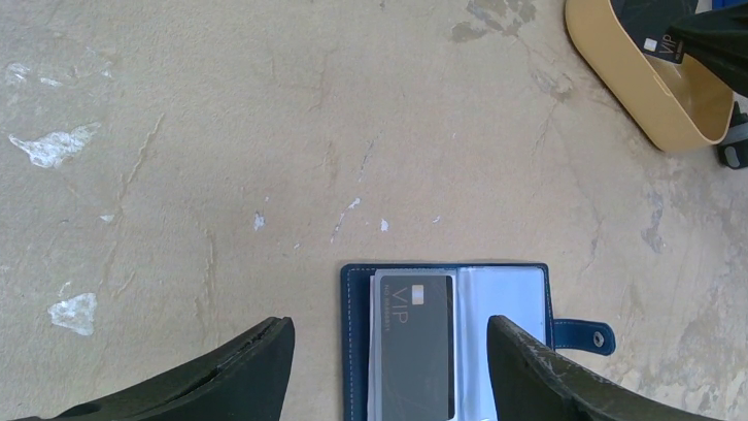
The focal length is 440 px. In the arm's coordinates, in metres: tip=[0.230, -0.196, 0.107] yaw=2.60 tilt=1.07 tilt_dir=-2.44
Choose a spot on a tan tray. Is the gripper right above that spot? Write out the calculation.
Tan tray: at (634, 72)
Spot straight below the gripper: (301, 323)
Gap right in the image ≈ 0.243 m
Gap up in the image ≈ 0.195 m
Image right, in the arm's axes = (cos(yaw), sin(yaw)) = (cos(2.60), sin(2.60)) = (-0.857, 0.516)
Image up, in the arm's axes = (-sin(yaw), cos(yaw)) = (-0.516, -0.857)
Move = gap right × image right + gap up × image up = 0.243 × (-0.857, 0.516) + 0.195 × (-0.516, -0.857) = (-0.309, -0.042) m
Goal = tip + move = (0.230, -0.196) + (-0.309, -0.042) = (-0.079, -0.238) m
Distance to move = √((-0.309)² + (-0.042)²) = 0.312 m
Lined up (within 0.02 m)? 0.312 ≥ 0.02, so no
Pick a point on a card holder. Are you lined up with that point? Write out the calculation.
Card holder: at (497, 288)
Spot straight below the gripper: (301, 323)
Gap right in the image ≈ 0.122 m
Gap up in the image ≈ 0.023 m
Image right, in the arm's axes = (cos(yaw), sin(yaw)) = (cos(2.60), sin(2.60)) = (-0.857, 0.516)
Image up, in the arm's axes = (-sin(yaw), cos(yaw)) = (-0.516, -0.857)
Move = gap right × image right + gap up × image up = 0.122 × (-0.857, 0.516) + 0.023 × (-0.516, -0.857) = (-0.116, 0.043) m
Goal = tip + move = (0.230, -0.196) + (-0.116, 0.043) = (0.114, -0.153) m
Distance to move = √((-0.116)² + 0.043²) = 0.124 m
Lined up (within 0.02 m)? 0.124 ≥ 0.02, so no
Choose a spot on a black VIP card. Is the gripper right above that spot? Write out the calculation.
Black VIP card: at (415, 310)
Spot straight below the gripper: (301, 323)
Gap right in the image ≈ 0.060 m
Gap up in the image ≈ 0.008 m
Image right, in the arm's axes = (cos(yaw), sin(yaw)) = (cos(2.60), sin(2.60)) = (-0.857, 0.516)
Image up, in the arm's axes = (-sin(yaw), cos(yaw)) = (-0.516, -0.857)
Move = gap right × image right + gap up × image up = 0.060 × (-0.857, 0.516) + 0.008 × (-0.516, -0.857) = (-0.056, 0.024) m
Goal = tip + move = (0.230, -0.196) + (-0.056, 0.024) = (0.174, -0.172) m
Distance to move = √((-0.056)² + 0.024²) = 0.061 m
Lined up (within 0.02 m)? 0.061 ≥ 0.02, so no
